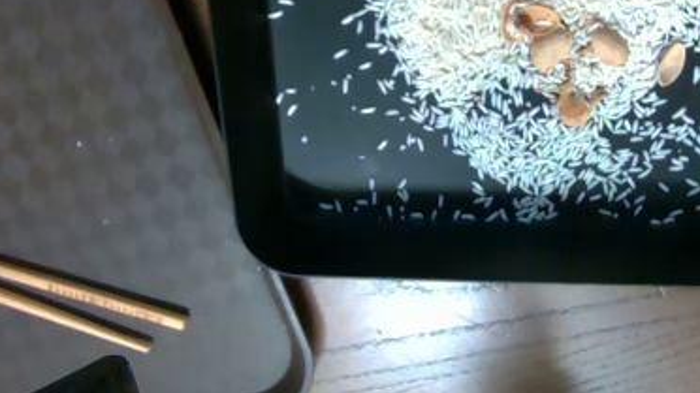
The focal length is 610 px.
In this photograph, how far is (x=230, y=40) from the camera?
0.840ft

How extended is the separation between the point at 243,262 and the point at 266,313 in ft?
0.101

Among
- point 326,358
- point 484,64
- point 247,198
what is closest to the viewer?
point 484,64

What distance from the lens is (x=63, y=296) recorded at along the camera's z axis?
1.142 feet

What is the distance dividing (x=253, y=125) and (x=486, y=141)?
103mm

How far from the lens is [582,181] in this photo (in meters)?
0.268

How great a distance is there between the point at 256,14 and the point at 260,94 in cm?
3.4

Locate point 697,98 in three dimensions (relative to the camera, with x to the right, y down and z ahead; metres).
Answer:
(0.149, -0.042, 0.244)

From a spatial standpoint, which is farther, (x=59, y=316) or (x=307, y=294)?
(x=59, y=316)

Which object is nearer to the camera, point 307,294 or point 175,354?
point 307,294

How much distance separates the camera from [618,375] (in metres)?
0.304

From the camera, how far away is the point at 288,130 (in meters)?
0.287

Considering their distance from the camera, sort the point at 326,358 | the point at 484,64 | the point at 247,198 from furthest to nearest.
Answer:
the point at 326,358 > the point at 247,198 > the point at 484,64

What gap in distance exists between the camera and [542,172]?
0.270 metres

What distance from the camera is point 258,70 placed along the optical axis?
272 millimetres

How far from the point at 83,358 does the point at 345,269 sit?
176mm

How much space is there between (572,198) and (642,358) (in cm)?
9.8

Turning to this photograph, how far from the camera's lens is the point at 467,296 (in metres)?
0.303

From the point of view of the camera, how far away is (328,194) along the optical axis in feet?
0.970

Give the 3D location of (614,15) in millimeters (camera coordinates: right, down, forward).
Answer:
(109, -74, 238)

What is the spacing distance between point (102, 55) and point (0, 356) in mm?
192

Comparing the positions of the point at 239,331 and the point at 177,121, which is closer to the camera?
the point at 177,121

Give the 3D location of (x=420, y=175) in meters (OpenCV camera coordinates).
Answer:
(0.034, -0.010, 0.283)
